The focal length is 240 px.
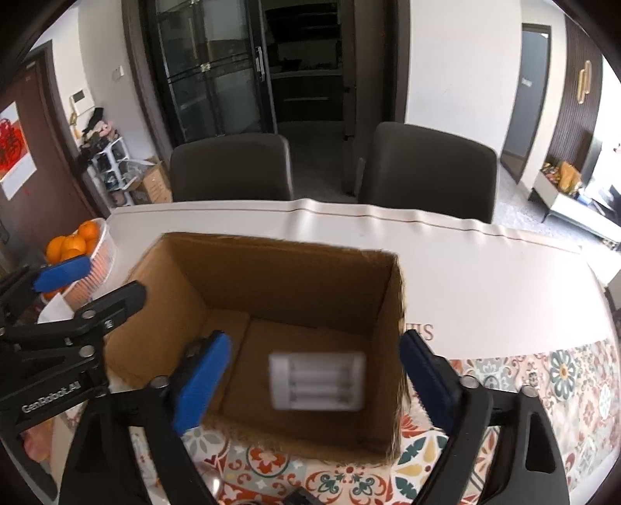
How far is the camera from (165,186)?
1474 mm

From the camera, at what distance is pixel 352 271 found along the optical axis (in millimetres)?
197

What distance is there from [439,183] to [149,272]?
648 millimetres

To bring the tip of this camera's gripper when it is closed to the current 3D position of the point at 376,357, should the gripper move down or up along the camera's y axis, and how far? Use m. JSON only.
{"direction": "down", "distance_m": 0.051}

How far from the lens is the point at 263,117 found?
3.821 feet

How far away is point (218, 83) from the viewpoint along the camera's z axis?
100.0 centimetres

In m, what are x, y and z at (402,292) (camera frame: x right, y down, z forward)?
(0.059, 0.016, 0.151)

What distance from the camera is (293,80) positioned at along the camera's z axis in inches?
92.32

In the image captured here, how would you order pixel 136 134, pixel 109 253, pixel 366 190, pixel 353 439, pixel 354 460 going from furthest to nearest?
pixel 136 134
pixel 366 190
pixel 109 253
pixel 353 439
pixel 354 460

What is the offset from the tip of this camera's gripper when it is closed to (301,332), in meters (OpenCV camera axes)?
(-0.017, 0.046, 0.168)

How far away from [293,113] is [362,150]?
194.3cm

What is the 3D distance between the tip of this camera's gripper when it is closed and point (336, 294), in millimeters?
101

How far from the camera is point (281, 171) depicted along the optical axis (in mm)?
492

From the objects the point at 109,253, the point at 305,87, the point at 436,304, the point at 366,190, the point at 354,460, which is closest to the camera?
the point at 354,460

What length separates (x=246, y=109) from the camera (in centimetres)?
114.0

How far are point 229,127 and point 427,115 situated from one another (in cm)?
115.4

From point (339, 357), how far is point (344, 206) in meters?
0.31

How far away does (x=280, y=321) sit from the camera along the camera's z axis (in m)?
0.30

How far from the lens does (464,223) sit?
1.368 ft

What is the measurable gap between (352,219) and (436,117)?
982 millimetres

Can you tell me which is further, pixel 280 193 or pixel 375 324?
pixel 280 193

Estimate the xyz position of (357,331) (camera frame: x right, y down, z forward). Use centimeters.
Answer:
(5.2, 7.7, 27.8)

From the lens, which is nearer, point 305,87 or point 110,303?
point 110,303

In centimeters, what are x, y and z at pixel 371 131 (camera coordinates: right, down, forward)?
(35.1, -83.5, 126.7)

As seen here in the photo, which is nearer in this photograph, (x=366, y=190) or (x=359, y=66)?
(x=366, y=190)

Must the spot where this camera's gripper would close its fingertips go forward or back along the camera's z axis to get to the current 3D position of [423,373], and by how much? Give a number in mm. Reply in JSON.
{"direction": "back", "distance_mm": 52}

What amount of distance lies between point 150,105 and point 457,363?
6.154 feet
